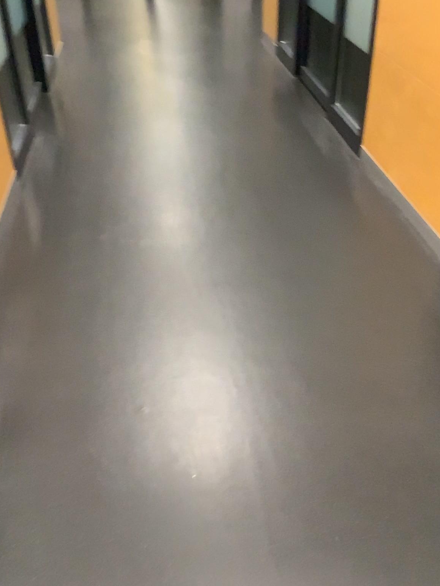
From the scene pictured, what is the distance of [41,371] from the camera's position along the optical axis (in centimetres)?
196

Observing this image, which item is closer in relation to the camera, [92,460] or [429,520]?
[429,520]

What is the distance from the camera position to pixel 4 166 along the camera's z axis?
2.66 meters

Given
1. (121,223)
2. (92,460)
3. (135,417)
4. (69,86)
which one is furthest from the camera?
(69,86)

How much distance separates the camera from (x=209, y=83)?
14.3 feet

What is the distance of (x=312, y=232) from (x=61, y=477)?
1.54m

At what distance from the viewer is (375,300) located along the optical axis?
2249 mm

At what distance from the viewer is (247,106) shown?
403cm

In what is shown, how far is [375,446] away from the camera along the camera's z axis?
5.53 ft

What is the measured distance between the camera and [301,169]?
10.4 feet

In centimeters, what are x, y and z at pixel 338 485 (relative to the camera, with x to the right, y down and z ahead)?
(30, 50, 158)

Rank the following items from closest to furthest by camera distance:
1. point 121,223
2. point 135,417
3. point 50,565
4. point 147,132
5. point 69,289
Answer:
point 50,565 < point 135,417 < point 69,289 < point 121,223 < point 147,132

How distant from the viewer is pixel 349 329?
2.12 metres

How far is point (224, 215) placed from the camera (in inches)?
111

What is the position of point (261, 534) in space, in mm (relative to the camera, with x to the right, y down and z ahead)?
(99, 579, 1474)

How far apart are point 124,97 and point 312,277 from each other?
231 cm

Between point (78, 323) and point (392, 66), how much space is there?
72.1 inches

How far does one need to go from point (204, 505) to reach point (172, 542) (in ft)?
0.41

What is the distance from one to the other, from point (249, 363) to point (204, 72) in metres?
3.25

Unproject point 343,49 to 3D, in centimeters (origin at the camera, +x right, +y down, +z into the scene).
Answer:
(75, -147, 364)

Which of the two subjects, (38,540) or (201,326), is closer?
(38,540)

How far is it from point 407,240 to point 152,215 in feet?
3.71

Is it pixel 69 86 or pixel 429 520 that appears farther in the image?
pixel 69 86
